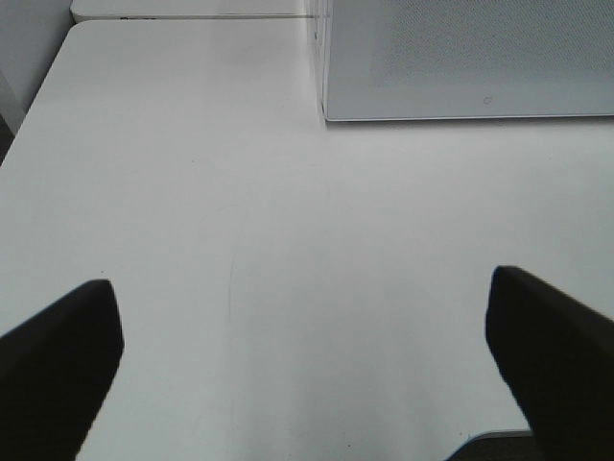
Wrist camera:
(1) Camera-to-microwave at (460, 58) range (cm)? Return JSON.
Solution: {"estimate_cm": 47.6}
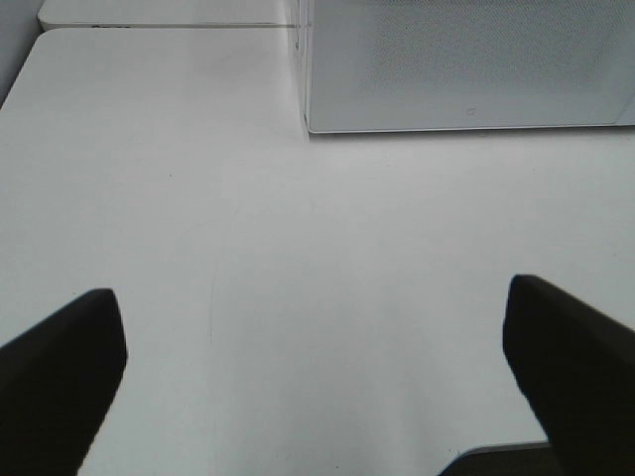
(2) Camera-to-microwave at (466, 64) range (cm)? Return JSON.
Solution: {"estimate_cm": 48.6}
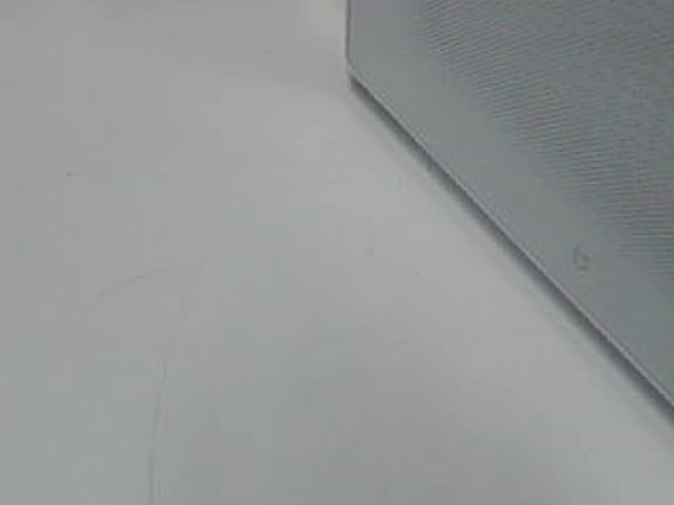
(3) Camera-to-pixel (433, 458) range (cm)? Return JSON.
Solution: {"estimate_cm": 40.1}
